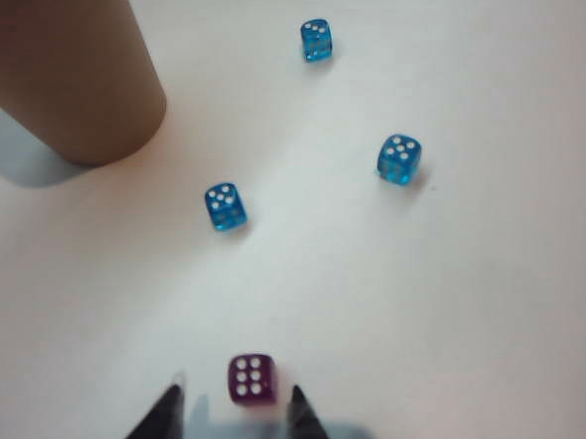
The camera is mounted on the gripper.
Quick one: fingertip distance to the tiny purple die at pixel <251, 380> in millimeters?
26 millimeters.
